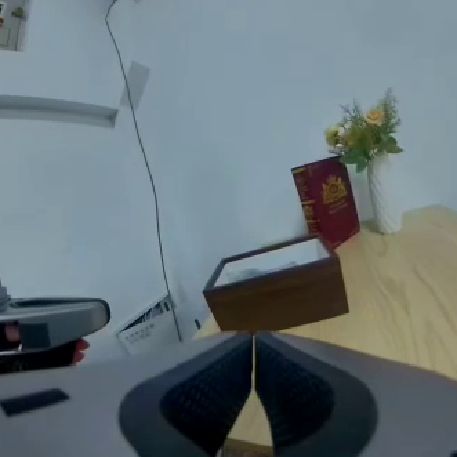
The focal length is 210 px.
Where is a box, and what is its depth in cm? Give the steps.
Location: (276, 286)
Edges: (208, 303), (342, 270)
Span in pixels = sqrt((342 - 208)^2 + (303 - 270)^2) = 138 px
Actual span: about 19.9 cm
Distance = focal length * actual span / span in pixels = 210 * 19.9 / 138 = 30.3 cm
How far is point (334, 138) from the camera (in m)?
0.49
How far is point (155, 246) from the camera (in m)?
0.87
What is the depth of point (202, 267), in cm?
85.8
